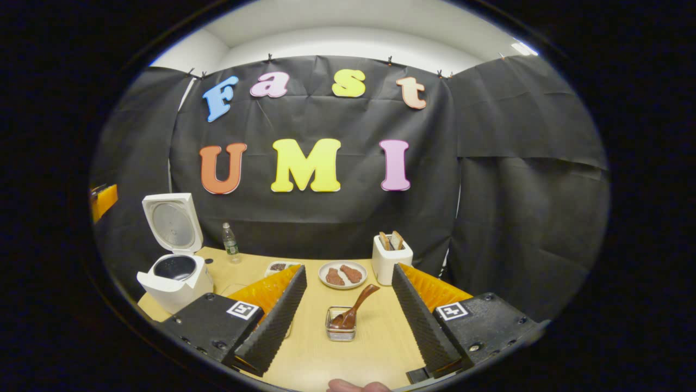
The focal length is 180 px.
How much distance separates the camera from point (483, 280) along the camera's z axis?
0.672 metres

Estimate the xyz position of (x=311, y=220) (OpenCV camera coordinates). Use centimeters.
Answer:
(-19.9, 12.2, 88.1)

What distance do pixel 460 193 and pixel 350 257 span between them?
814mm

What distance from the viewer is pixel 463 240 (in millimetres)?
897

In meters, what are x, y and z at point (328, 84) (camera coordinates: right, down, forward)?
(-0.129, -0.773, 0.819)

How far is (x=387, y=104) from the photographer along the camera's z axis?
87.3cm

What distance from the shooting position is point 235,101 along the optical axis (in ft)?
2.389

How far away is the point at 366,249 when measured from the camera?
939 millimetres

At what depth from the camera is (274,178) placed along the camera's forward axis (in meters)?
0.833

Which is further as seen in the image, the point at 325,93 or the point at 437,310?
the point at 325,93

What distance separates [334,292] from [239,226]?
642 millimetres

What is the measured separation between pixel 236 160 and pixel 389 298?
3.304 ft

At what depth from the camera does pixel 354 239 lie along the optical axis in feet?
3.031

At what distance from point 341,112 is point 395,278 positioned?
3.140ft

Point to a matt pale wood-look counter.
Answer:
(359, 354)

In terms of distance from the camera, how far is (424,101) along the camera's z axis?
2.937ft

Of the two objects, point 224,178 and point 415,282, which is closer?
point 415,282

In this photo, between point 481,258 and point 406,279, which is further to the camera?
point 481,258

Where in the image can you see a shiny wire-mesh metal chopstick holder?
(340,331)
